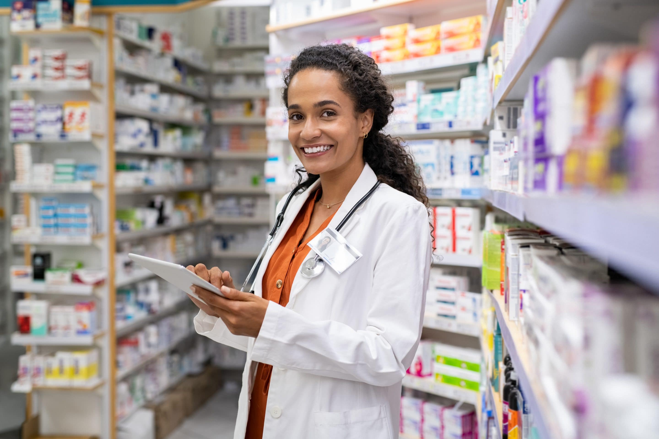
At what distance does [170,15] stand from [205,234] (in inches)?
101

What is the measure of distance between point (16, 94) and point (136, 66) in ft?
11.9

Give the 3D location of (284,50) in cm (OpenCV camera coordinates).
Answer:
(-33, -125, 411)

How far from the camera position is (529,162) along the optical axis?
1.06 m

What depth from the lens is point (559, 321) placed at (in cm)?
82

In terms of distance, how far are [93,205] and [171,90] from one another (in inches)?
84.3

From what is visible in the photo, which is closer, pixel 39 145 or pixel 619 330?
pixel 619 330

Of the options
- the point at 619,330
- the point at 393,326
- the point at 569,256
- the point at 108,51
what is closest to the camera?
the point at 619,330

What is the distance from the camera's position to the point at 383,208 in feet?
5.30

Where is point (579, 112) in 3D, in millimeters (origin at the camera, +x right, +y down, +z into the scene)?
(333, -143, 739)

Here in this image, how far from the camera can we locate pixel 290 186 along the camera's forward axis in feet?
7.97

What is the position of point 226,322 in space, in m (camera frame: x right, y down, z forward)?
(-0.27, 0.27, 1.47)

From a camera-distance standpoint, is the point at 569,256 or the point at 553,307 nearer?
the point at 553,307

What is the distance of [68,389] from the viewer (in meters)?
4.05

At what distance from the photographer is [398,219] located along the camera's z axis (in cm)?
155

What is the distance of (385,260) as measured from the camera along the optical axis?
151 centimetres

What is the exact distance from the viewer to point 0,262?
7152mm

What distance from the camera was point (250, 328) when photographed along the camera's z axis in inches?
56.7

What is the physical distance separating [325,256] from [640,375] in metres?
1.03

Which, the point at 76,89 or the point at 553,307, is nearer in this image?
the point at 553,307

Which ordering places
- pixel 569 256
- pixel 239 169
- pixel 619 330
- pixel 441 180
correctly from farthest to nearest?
pixel 239 169 → pixel 441 180 → pixel 569 256 → pixel 619 330

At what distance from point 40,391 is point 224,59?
439 cm

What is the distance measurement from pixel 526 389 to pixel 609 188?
65cm
